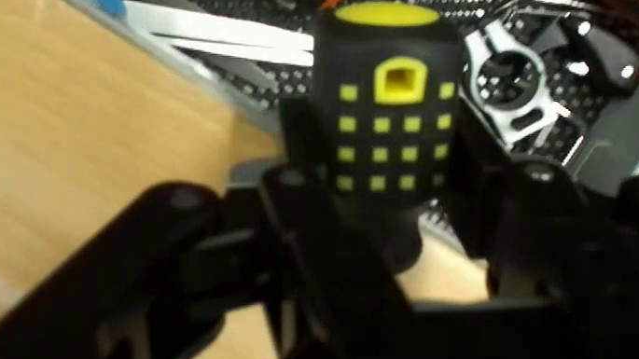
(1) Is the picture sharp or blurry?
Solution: It is blurry, with soft edges across much of the picture.
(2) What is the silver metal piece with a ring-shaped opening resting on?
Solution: It is resting on a dark surface with a pattern of small dots or holes.
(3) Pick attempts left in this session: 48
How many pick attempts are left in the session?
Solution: 48 pick attempts
(4) is the spot at (584,32) closer than 58 centimeters to the camera
Reply YES or NO.
Solution: YES
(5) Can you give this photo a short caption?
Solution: Black and yellow handle-like object at a gripper
